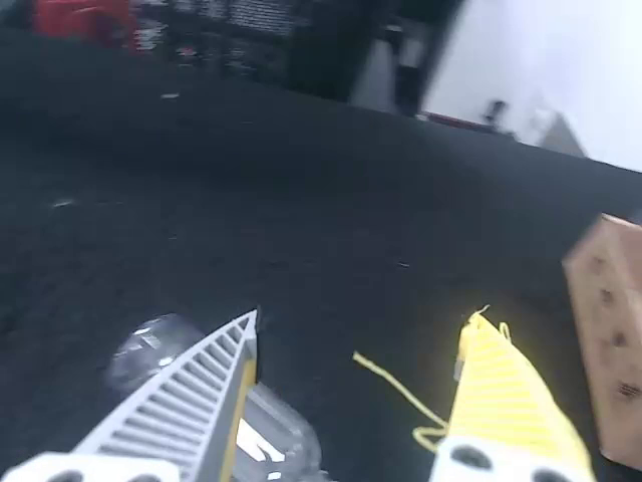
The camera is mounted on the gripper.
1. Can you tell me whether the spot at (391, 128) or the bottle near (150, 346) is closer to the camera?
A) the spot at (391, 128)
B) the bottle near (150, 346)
B
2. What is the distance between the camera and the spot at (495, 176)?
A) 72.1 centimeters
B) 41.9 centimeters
B
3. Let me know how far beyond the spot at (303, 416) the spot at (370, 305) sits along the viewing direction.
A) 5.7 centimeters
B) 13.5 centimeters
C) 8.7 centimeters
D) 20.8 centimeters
A
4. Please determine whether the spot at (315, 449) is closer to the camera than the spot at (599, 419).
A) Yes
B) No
A
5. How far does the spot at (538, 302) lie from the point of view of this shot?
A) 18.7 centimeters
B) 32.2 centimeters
B
